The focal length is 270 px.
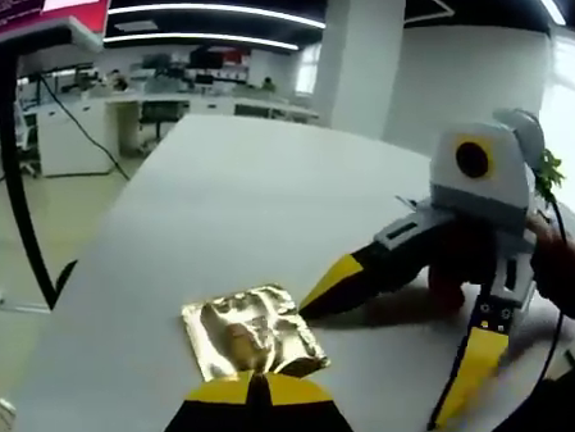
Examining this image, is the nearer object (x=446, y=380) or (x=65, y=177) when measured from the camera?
(x=446, y=380)

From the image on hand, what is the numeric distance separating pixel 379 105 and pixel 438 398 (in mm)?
3224

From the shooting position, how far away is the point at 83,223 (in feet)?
4.783

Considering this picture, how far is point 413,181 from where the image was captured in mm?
592

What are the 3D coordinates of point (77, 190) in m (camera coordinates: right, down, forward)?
(-1.814, -0.289, 1.864)

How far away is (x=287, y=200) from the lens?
319mm

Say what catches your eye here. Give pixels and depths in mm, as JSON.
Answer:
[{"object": "crinkled gold foil sachet", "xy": [252, 333], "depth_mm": 138}]

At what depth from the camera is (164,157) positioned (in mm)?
401

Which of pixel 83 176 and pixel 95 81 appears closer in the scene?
pixel 83 176

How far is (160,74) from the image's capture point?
448.9 centimetres

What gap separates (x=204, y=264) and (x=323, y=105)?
3126 mm

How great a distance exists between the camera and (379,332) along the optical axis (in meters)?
0.158

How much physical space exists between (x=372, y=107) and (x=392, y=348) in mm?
3147

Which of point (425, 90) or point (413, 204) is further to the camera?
point (425, 90)

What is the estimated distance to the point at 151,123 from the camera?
289.2 cm

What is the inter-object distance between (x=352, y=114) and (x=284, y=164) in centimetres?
271.6

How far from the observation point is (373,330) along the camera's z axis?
6.31 inches

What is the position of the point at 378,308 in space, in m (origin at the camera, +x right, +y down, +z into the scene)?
(0.067, 0.064, 0.180)
